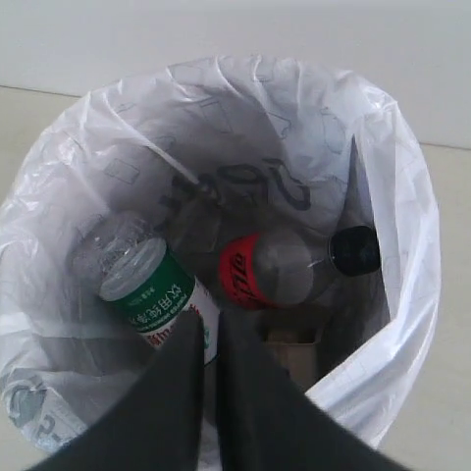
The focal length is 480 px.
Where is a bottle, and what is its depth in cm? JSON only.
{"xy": [281, 267], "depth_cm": 36.4}
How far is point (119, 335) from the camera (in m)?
0.388
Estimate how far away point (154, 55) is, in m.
0.525
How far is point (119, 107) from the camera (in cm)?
33.1
